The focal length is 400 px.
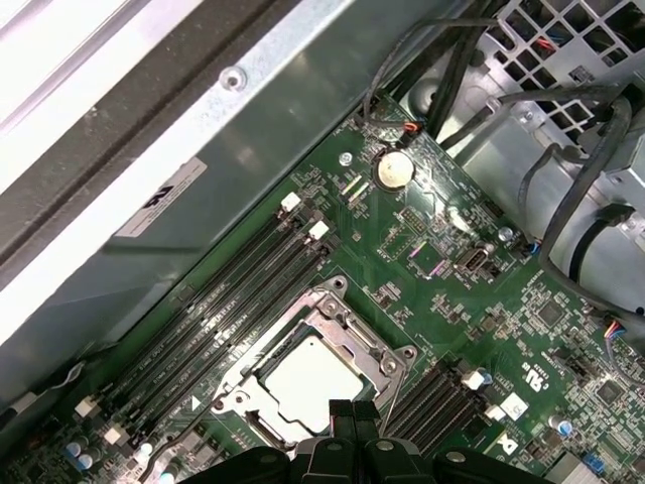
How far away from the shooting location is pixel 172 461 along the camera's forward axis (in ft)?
0.71

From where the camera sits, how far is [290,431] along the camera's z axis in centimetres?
21.5

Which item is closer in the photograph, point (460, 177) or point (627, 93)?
point (627, 93)

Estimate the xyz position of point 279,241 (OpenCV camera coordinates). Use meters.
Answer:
(-0.022, -0.003, 0.217)

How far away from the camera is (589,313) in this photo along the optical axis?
0.23 m

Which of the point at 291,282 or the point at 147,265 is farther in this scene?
the point at 291,282

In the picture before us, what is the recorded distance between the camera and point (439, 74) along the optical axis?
240 millimetres

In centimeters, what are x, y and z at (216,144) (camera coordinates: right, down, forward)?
(-2.9, -2.8, 11.0)

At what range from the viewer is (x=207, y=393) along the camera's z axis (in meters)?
0.22

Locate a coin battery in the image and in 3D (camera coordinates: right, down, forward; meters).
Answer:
[394, 170], at (0.040, -0.042, 0.219)

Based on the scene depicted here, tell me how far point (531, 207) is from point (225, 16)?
0.23 metres

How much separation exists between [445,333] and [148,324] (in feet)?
0.54

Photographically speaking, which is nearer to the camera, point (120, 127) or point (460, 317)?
point (120, 127)

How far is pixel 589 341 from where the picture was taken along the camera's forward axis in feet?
0.76

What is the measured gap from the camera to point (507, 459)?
22.8cm

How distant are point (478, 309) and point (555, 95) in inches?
4.87

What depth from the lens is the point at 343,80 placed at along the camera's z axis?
16.5 centimetres

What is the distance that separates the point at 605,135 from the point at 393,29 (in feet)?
0.31
